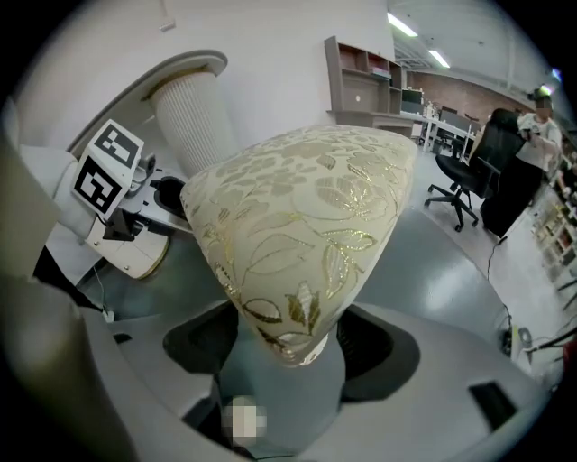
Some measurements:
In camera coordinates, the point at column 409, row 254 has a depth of 44.5 centimeters.
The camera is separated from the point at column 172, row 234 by 15.0 centimeters.
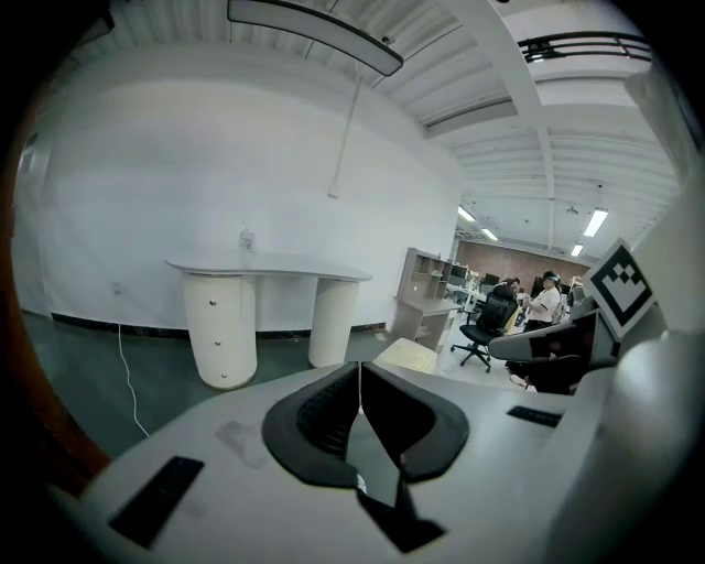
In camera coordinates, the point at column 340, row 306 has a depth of 101.8 centimeters.
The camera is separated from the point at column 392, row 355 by 79.2 centimeters.
